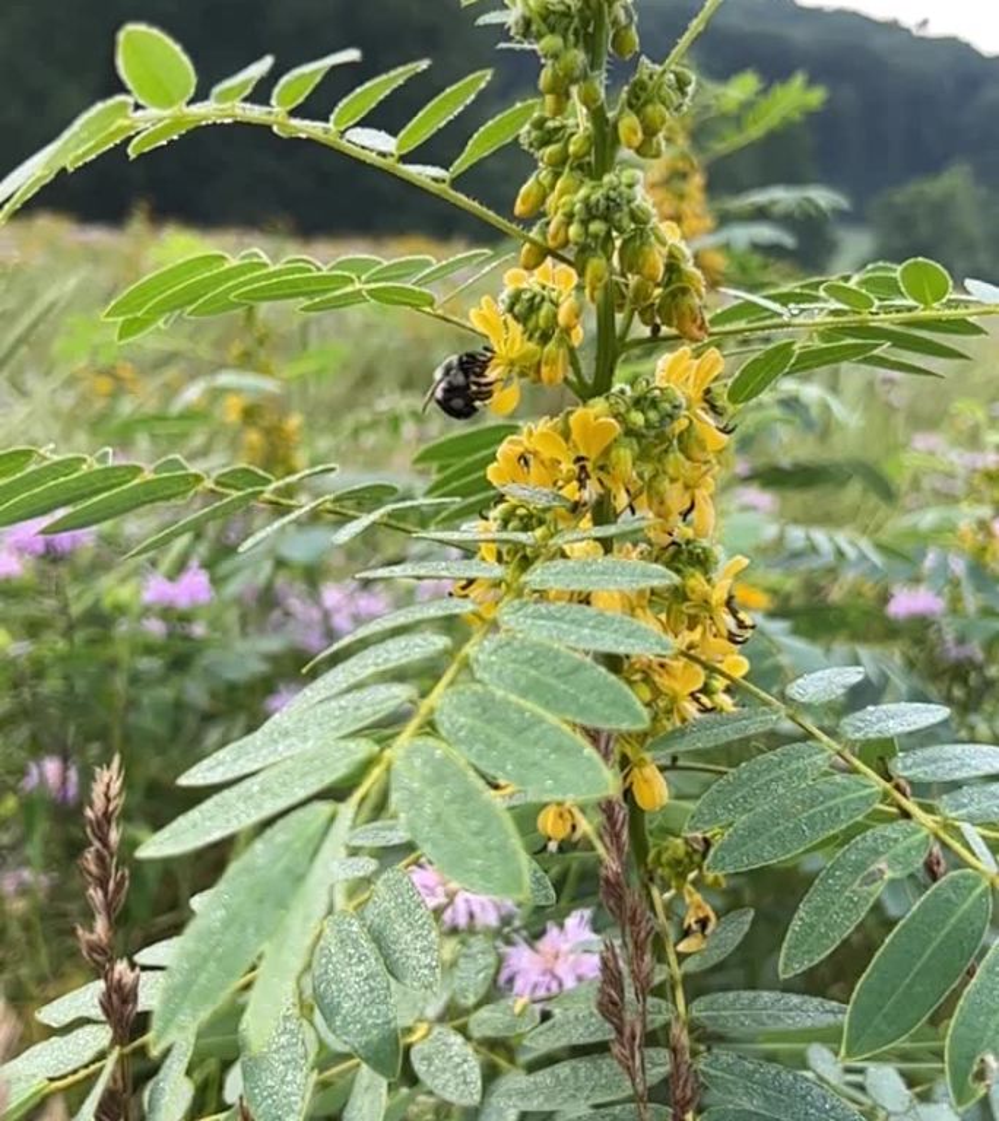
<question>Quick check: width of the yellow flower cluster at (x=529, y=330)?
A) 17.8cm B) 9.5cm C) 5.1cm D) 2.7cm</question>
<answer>D</answer>
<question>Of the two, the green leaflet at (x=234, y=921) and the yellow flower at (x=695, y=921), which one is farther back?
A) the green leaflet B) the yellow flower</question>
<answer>B</answer>
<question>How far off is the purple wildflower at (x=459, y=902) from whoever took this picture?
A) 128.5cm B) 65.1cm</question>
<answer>B</answer>
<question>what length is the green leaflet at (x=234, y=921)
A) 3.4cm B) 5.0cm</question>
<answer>B</answer>
